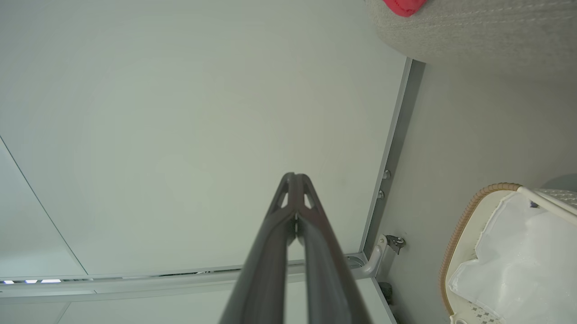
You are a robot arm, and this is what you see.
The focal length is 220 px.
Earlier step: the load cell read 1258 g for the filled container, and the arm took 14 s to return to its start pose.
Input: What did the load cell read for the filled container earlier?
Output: The load cell read 1258 g.
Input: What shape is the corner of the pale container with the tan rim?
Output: Its corner is rounded.
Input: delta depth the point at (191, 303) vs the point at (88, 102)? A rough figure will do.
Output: Depth difference is 19 cm.
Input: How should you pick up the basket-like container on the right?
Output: Grip its rim gently and keep it upright.
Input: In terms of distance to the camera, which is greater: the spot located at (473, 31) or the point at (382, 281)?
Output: The point at (382, 281) lies farther out.
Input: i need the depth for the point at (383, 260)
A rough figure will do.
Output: That's 93 cm.
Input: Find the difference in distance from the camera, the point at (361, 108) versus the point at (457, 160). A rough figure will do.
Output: The point at (361, 108) sits 11 cm further back.
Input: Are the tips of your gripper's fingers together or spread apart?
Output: The tips of my fingers are together.
